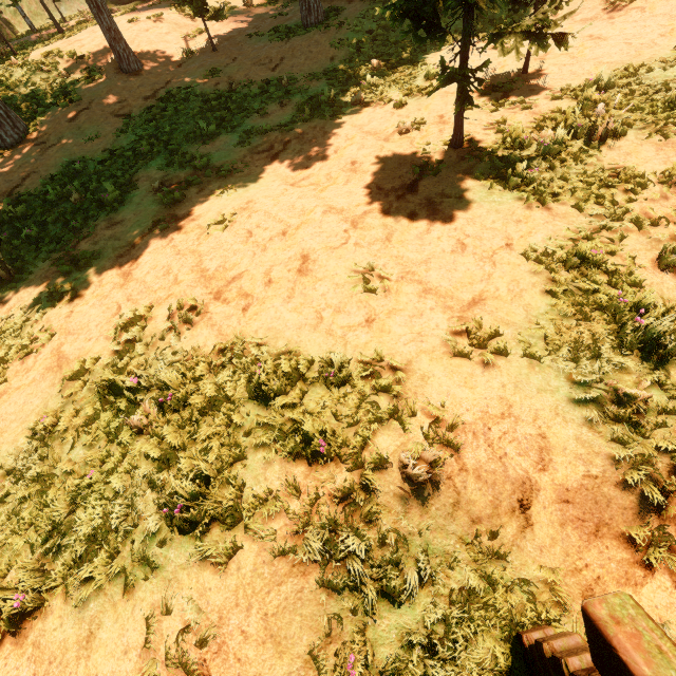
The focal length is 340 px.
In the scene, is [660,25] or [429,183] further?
[660,25]

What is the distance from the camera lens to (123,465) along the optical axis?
4.36 m

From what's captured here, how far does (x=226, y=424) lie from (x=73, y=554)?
212cm

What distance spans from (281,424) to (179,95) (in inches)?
575

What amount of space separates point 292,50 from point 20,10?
21013 millimetres

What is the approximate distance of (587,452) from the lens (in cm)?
392

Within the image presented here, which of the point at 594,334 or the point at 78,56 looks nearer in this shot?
the point at 594,334

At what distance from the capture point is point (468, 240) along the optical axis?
6230 millimetres

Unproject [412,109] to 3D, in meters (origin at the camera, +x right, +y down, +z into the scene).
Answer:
(2.26, -6.93, 10.24)

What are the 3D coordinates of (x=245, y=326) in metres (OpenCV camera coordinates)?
(-1.50, -0.18, 5.49)

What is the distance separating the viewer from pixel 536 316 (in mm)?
5039

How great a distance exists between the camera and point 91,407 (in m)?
5.19

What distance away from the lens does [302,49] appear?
1425cm

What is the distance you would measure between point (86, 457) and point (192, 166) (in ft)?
28.7

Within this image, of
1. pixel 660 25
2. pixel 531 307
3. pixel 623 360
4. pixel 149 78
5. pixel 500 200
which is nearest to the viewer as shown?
pixel 623 360

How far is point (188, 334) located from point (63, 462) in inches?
94.8

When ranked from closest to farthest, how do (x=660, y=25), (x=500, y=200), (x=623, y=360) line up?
(x=623, y=360) → (x=500, y=200) → (x=660, y=25)

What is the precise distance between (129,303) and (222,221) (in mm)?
2673

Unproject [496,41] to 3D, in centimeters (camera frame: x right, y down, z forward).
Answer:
(301, -561, 639)

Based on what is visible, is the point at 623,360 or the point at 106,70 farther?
the point at 106,70

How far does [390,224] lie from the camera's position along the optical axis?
665cm

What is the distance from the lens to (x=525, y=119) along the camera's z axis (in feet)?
27.8

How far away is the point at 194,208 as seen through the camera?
8508mm
